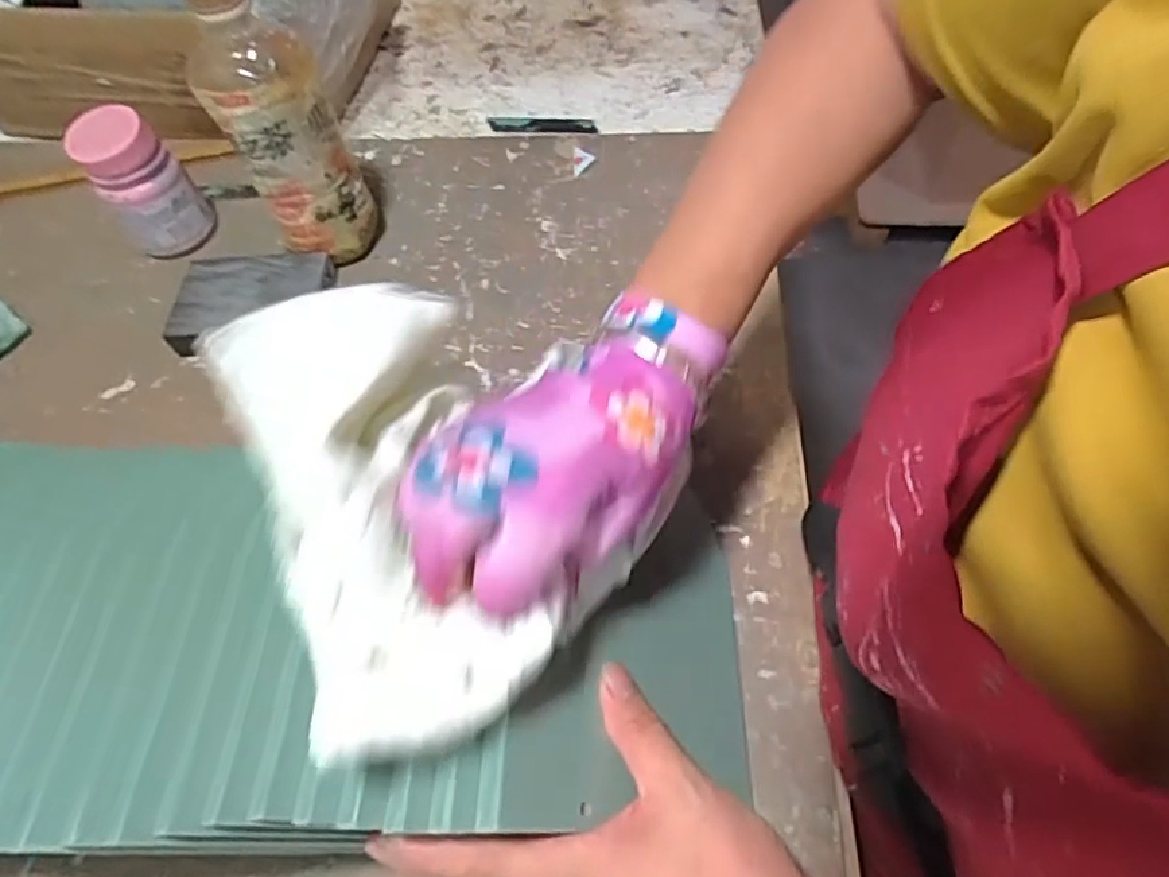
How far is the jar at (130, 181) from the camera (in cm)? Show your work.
Opposite edges: (87, 110), (195, 251)
True span ≈ 12.7 cm
Apparent span = √((195 − 87)² + (251 − 110)²) = 178 px
Focal length ≈ 750 px
Distance = focal length × true span / apparent span = 750 × 12.7 / 178 = 53.5 cm
